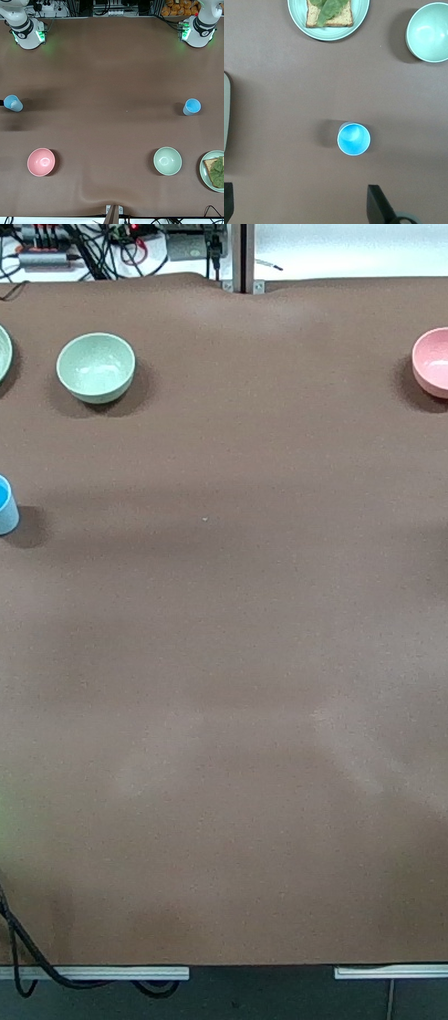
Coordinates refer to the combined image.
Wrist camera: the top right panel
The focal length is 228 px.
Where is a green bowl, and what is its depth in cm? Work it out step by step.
Location: (435, 32)
Endpoints: (435, 2), (435, 62)
Span in pixels = 62 - 2 = 60 px
Physical span ~ 13.7 cm
Depth = focal length * physical span / span in pixels = 228 * 13.7 / 60 = 52.1 cm
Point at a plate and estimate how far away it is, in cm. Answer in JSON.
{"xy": [360, 3], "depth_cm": 56.2}
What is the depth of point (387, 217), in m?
0.11
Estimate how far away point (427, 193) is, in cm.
63.7
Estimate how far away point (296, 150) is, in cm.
62.9
